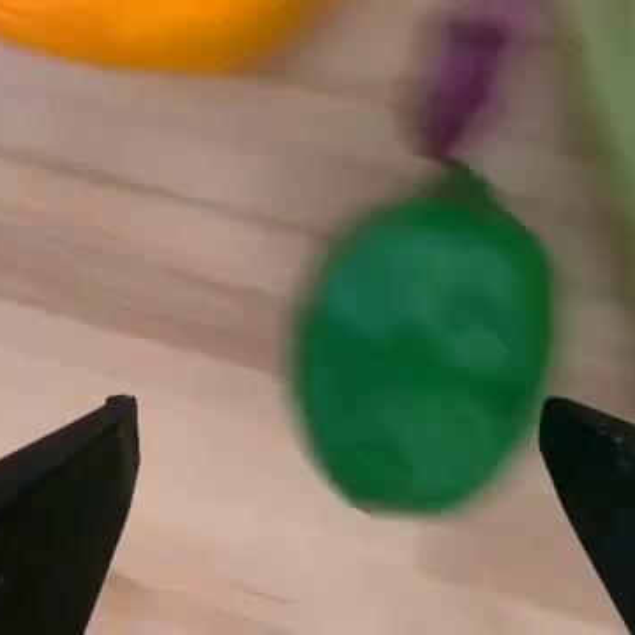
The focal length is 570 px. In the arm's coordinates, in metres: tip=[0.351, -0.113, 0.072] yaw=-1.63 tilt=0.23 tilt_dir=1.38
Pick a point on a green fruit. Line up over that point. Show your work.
Green fruit: pixel (424, 337)
Spot straight below the gripper: (364, 365)
Error right in the picture ≈ 0.014 m
Error up in the picture ≈ 0.008 m
Picture right, in the arm's axes = (cos(yaw), sin(yaw)) = (cos(-1.63), sin(-1.63)) = (-0.059, -0.998)
Picture up, in the arm's axes = (-sin(yaw), cos(yaw)) = (0.998, -0.059)
Move = error right * picture right + error up * picture up = 0.014 * (-0.059, -0.998) + 0.008 * (0.998, -0.059) = (0.007, -0.014) m
Goal = tip + move = (0.351, -0.113) + (0.007, -0.014) = (0.358, -0.127) m
Length of the move = sqrt(0.007^2 + (-0.014)^2) = 0.016 m
Lined up before the move (within 0.02 m)? 0.016 < 0.02, so yes
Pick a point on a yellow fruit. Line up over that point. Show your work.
Yellow fruit: pixel (203, 36)
Spot straight below the gripper: (364, 365)
Error right in the picture ≈ -0.039 m
Error up in the picture ≈ 0.072 m
Picture right, in the arm's axes = (cos(yaw), sin(yaw)) = (cos(-1.63), sin(-1.63)) = (-0.059, -0.998)
Picture up, in the arm's axes = (-sin(yaw), cos(yaw)) = (0.998, -0.059)
Move = error right * picture right + error up * picture up = -0.039 * (-0.059, -0.998) + 0.072 * (0.998, -0.059) = (0.074, 0.035) m
Goal = tip + move = (0.351, -0.113) + (0.074, 0.035) = (0.425, -0.078) m
Length of the move = sqrt(0.074^2 + 0.035^2) = 0.082 m
Lined up before the move (within 0.02 m)? 0.082 >= 0.02, so no
